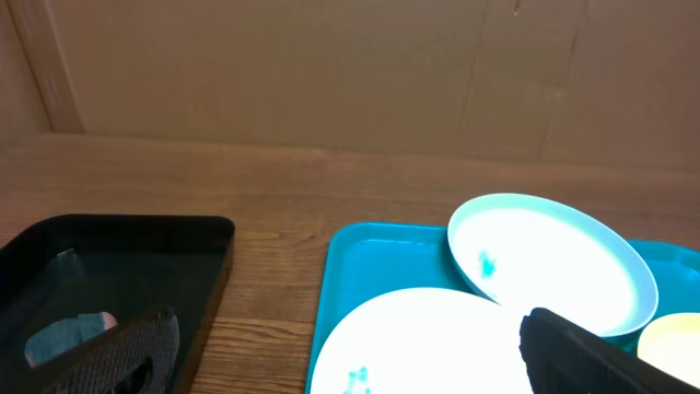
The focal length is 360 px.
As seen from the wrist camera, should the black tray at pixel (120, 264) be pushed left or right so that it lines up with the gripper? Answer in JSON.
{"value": "right"}

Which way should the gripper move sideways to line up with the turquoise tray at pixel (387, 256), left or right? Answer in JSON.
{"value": "right"}

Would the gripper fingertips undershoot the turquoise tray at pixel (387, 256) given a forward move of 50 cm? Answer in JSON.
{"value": false}

